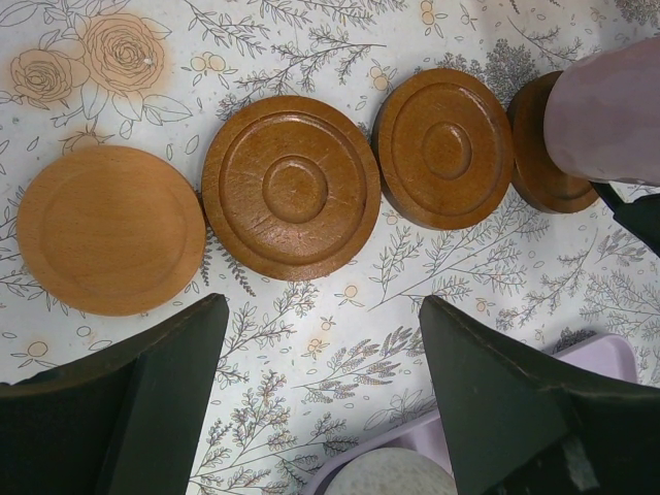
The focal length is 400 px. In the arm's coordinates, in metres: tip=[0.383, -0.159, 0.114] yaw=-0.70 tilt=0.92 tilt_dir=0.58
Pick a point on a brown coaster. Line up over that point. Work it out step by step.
Brown coaster: at (113, 231)
Going straight down, the gripper lands at: (265, 282)
Offset right in the picture ≈ -0.082 m
Offset up in the picture ≈ 0.029 m
Picture right, in the arm's axes = (cos(yaw), sin(yaw)) = (cos(-0.70), sin(-0.70)) = (0.765, -0.644)
Picture up, in the arm's axes = (-sin(yaw), cos(yaw)) = (0.644, 0.765)
Move = offset right × picture right + offset up × picture up = -0.082 × (0.765, -0.644) + 0.029 × (0.644, 0.765) = (-0.044, 0.075) m
Target = tip + move = (0.383, -0.159) + (-0.044, 0.075) = (0.339, -0.084) m
Length of the move = √((-0.044)² + 0.075²) = 0.087 m
Already lined up (within 0.02 m)? 0.087 ≥ 0.02, so no
